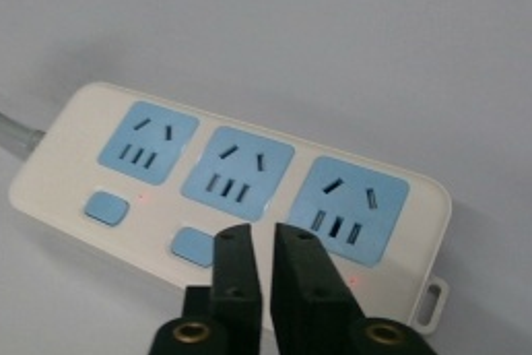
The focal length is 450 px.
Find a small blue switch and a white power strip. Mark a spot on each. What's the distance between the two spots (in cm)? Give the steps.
Small blue switch: pixel (106, 205), depth ≈ 17.4 cm
White power strip: pixel (147, 172), depth ≈ 17.6 cm
Offset in the image plane ≈ 2.0 cm
Depth offset = 17.6 - 17.4 = 0.2 cm
Distance = √(offset in the image plane² + depth offset²) = √(2.0² + 0.2²) = 2.0 cm
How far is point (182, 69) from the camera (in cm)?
23.2
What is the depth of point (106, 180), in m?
0.179
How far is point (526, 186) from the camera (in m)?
0.169
